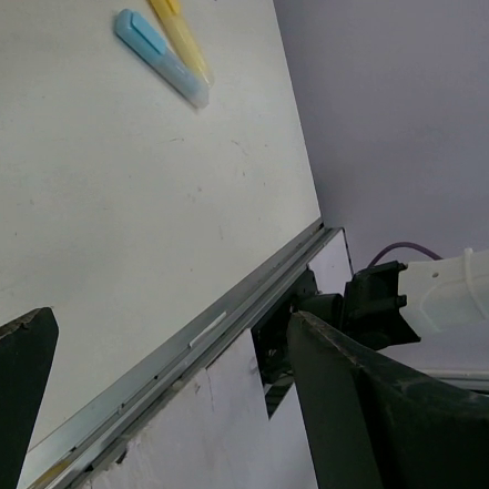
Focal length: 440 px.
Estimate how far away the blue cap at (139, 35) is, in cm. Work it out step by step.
Physical size ≈ 2.4 cm
Edge pixels: (129, 46), (150, 25)
Apparent size = sqrt((150 - 129)^2 + (46 - 25)^2) = 30 px
Depth = focal length * physical size / apparent size = 440 * 2.4 / 30 = 35.2 cm
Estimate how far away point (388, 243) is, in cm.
74.7
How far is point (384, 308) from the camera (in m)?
0.44
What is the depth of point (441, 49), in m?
0.60
